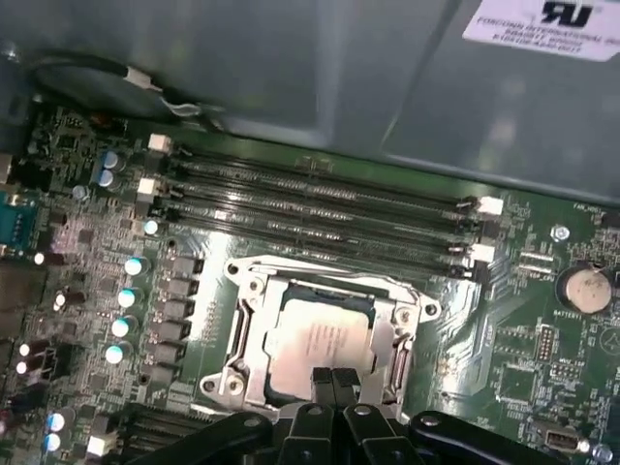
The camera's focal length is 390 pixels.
is the camera less than 5 inches away from the green motherboard @ (504, 310)
No
The green motherboard @ (504, 310) is how far from the spot at (341, 191)?
3.7 inches
Say whether the cpu @ (319, 341) sits closer to the lens than the spot at (261, 417) does.
No
What depth would a depth sensor at the camera report for the spot at (341, 191)?
7.2 inches
Can you tell how far the spot at (16, 175) is from the camera?
6.7 inches
closest to cam between the spot at (477, 412) and the spot at (36, 25)?
The spot at (36, 25)
Estimate how far from the lens the spot at (119, 150) is.
7.5 inches
